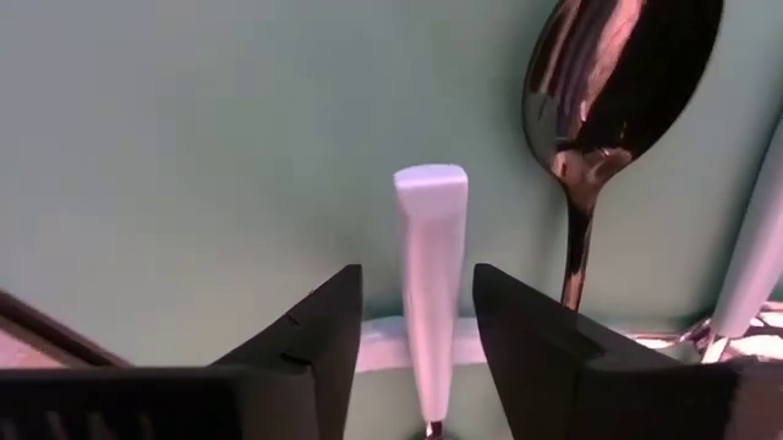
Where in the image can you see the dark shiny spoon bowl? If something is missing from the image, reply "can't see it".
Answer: 612,73
